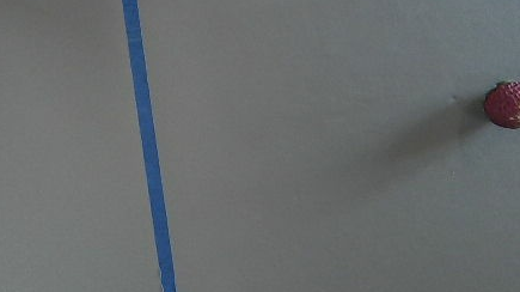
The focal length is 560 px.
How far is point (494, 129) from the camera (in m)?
0.37
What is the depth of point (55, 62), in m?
0.37
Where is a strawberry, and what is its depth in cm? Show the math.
Location: (512, 103)
Edge pixels: (512, 81), (512, 128)
Span in the image = 128 − 81 = 47 px
Physical span ≈ 2.9 cm
Depth = focal length × physical span ÷ span in the image = 560 × 2.9 ÷ 47 = 34.6 cm
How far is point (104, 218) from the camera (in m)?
0.38
